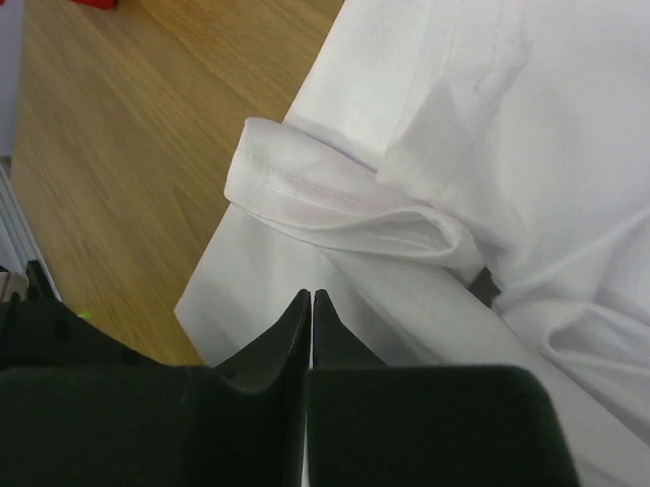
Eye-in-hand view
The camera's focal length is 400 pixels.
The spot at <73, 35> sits 34.6 centimetres from the camera.
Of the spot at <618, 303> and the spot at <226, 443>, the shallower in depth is the spot at <226, 443>.
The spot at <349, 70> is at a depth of 16.2 centimetres.
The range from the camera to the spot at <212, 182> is 23.2 centimetres.
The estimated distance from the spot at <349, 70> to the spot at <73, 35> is 31.8 centimetres.
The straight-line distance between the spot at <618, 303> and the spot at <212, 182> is 19.9 centimetres.
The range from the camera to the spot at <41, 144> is 43.3 centimetres.
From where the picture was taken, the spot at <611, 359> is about 11.0 centimetres away.
